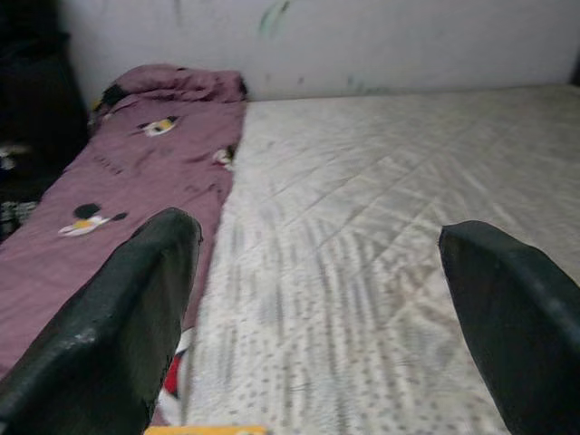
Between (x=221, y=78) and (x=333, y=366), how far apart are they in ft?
3.405

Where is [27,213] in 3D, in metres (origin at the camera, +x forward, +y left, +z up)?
(1.060, 0.764, 0.000)

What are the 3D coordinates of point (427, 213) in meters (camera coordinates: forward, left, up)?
(0.765, -0.280, 0.000)

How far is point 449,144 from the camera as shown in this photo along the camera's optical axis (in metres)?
1.029

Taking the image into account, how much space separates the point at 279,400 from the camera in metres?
0.458

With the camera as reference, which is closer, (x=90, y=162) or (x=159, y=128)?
(x=90, y=162)

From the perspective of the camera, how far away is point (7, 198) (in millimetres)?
1043

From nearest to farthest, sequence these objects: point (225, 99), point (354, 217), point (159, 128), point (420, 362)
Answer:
point (420, 362) < point (354, 217) < point (159, 128) < point (225, 99)

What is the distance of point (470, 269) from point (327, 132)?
1066 mm

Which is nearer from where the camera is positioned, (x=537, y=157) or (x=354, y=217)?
(x=354, y=217)

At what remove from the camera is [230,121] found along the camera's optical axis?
3.694 feet

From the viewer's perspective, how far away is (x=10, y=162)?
1.068 m

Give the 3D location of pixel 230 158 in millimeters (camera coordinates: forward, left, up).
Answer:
(963, 161, 144)

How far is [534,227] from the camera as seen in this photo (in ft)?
2.367

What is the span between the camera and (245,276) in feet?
2.077

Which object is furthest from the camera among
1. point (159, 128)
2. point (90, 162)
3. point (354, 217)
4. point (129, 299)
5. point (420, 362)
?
point (159, 128)

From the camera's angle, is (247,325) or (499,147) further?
(499,147)

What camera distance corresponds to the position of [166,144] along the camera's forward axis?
1017mm

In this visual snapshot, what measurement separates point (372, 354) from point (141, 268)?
0.494m

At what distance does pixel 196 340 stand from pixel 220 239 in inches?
9.00

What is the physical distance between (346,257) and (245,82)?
92.4 cm

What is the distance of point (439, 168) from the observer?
0.922 m
